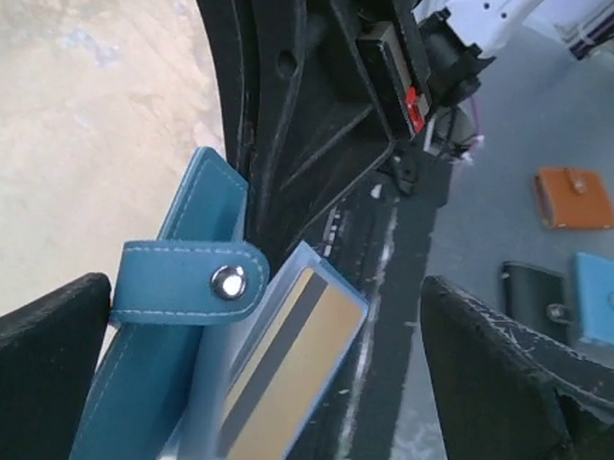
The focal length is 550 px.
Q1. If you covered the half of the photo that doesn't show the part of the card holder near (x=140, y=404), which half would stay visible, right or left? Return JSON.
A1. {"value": "left"}

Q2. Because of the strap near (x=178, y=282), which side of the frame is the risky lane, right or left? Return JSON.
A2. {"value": "left"}

